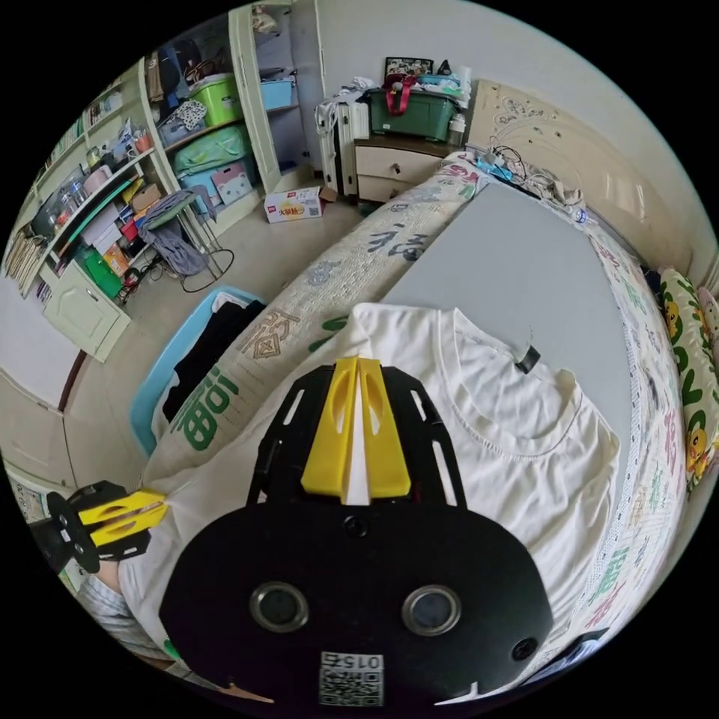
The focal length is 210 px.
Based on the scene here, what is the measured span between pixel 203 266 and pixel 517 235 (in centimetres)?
159.0

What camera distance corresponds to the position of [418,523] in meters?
0.044

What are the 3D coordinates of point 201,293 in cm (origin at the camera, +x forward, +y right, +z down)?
(97.1, -91.9, -41.0)

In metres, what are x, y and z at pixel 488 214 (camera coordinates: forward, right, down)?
(0.365, 0.299, -0.352)

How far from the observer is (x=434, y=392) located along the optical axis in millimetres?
181

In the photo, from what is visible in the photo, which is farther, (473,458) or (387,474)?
(473,458)

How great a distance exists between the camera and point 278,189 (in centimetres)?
133.3

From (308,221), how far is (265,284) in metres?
0.629

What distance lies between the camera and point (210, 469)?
0.490 ft

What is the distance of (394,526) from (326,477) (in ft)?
0.087

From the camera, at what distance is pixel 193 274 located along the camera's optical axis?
1046mm

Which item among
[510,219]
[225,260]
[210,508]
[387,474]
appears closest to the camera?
[387,474]

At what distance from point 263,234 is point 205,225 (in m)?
0.497

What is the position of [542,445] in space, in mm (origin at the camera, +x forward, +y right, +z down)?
(151, 177, 78)

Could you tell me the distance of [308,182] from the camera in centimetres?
150.0

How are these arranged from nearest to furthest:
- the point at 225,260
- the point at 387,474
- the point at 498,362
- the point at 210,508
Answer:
the point at 387,474 < the point at 210,508 < the point at 498,362 < the point at 225,260

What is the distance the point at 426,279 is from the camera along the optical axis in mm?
249

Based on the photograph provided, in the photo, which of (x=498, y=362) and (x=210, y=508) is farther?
(x=498, y=362)

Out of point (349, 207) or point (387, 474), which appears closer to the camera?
point (387, 474)

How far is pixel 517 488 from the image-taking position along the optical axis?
0.137m

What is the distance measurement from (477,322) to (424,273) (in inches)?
3.73

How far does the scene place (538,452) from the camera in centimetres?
14.8

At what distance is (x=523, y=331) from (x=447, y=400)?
0.148m
